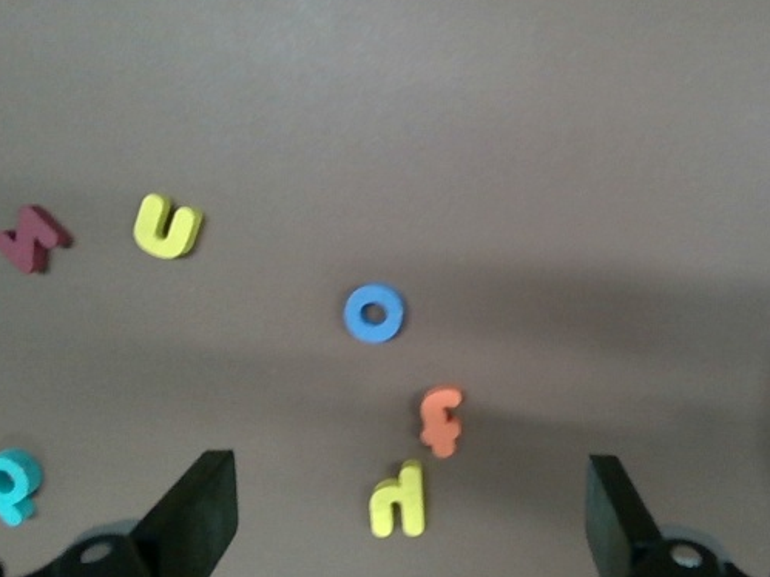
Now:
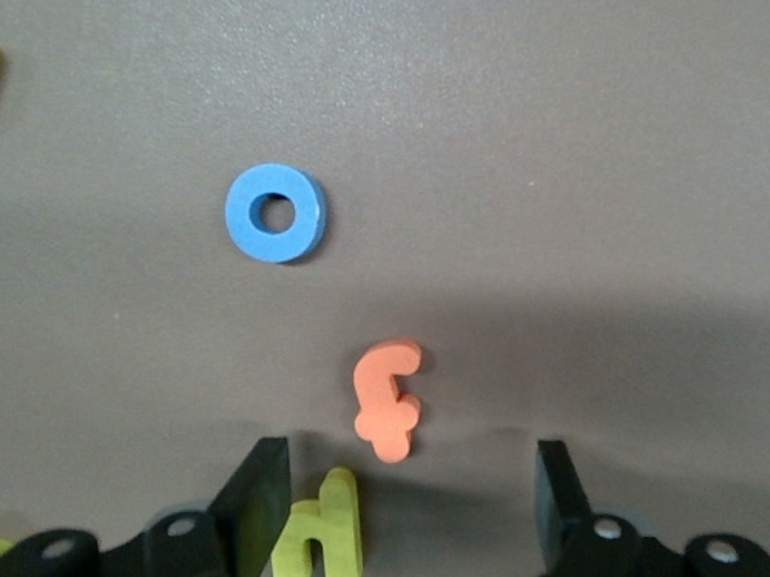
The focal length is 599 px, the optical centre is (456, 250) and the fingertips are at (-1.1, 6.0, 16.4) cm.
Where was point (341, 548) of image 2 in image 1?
[413, 506]
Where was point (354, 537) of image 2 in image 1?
[421, 499]
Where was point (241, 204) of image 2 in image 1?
[354, 309]
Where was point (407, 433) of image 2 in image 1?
[453, 440]
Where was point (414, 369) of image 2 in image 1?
[458, 403]
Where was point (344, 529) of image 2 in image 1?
[415, 495]
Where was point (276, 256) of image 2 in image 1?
[374, 339]
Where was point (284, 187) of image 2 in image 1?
[381, 299]
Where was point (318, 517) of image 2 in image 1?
[399, 489]
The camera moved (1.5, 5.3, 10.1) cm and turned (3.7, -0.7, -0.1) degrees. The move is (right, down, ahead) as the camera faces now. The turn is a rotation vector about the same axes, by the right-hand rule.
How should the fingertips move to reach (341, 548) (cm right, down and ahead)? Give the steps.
Same point in image 1: (413, 506)
Lens distortion: small
Without the rotation = (413, 506) rotated by (-3.7, 0.7, 0.1) degrees = (419, 553)
Disparity in x = 419 - 341 = 78 px
Pixels from centre = 419 - 456 = -37 px
Depth = (focal length × move right - pixels from centre × move ahead) / disparity = (599 × 1.5 - (-37) × 10.1) / 78 = (898.5 - (-373.7)) / 78 = 1272.2 / 78 = 16.3 cm
Right of the camera = (x - centre x) × depth / focal length = (341 - 456) × 16.3 / 599 = -3.1 cm
Down from the camera = (y - centre y) × depth / focal length = (548 - 250) × 16.3 / 599 = 8.1 cm
Offset = (right, down, depth) - fingertips = (-3.1, 8.1, 16.3) - (-1.1, 6.0, 16.4) = (-2.0, 2.1, -0.1) cm
Would the fingertips close on that exact spot? no
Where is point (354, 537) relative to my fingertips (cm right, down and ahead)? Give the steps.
Same point in image 1: (421, 499)
Lens distortion: small
Without the rotation = (421, 499) rotated by (-3.7, 0.7, 0.1) degrees = (427, 545)
Disparity in x = 427 - 354 = 73 px
Pixels from centre = 427 - 456 = -29 px
Depth = (focal length × move right - pixels from centre × move ahead) / disparity = (599 × 1.5 - (-29) × 10.1) / 73 = (898.5 - (-292.9)) / 73 = 1191.4 / 73 = 16.3 cm
Right of the camera = (x - centre x) × depth / focal length = (354 - 456) × 16.3 / 599 = -2.8 cm
Down from the camera = (y - centre y) × depth / focal length = (537 - 250) × 16.3 / 599 = 7.8 cm
Offset = (right, down, depth) - fingertips = (-2.8, 7.8, 16.3) - (-1.1, 6.0, 16.4) = (-1.7, 1.8, -0.1) cm
Would the fingertips close on that exact spot? no
